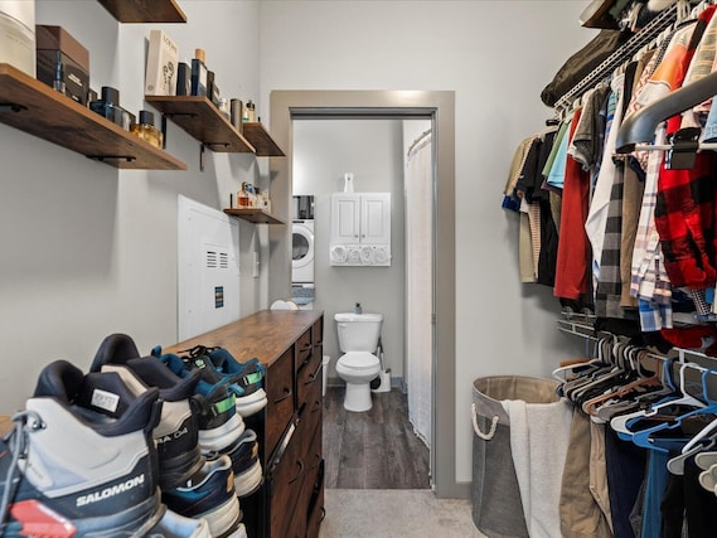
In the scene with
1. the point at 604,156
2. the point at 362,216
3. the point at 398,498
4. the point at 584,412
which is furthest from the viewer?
the point at 362,216

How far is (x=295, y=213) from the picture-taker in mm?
3740

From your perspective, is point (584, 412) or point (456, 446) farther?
point (456, 446)

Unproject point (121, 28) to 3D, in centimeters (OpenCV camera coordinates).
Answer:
(-57, -58, 92)

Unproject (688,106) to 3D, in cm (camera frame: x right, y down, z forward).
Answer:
(36, -18, 40)

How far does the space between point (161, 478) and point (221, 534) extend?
14cm

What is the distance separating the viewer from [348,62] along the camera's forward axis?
212cm

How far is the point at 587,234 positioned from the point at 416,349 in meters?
1.73

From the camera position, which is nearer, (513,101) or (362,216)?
(513,101)

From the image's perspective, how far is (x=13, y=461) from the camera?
1.28ft

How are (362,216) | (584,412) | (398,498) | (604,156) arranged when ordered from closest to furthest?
(604,156) < (584,412) < (398,498) < (362,216)

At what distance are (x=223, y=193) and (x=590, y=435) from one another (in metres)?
1.81

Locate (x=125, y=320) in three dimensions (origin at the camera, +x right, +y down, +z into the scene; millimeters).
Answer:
(-562, 125, 930)

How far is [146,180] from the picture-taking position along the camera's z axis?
1.02m

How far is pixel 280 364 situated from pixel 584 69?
170 cm

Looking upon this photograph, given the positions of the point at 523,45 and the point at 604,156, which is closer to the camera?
the point at 604,156

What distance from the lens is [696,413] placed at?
1105mm

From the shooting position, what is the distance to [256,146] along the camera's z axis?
1.82m

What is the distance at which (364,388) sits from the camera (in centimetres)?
318

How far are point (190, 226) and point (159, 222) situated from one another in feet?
0.58

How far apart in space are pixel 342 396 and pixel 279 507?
8.51 ft

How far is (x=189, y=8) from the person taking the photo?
1282 mm

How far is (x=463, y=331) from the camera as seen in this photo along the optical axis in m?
2.10
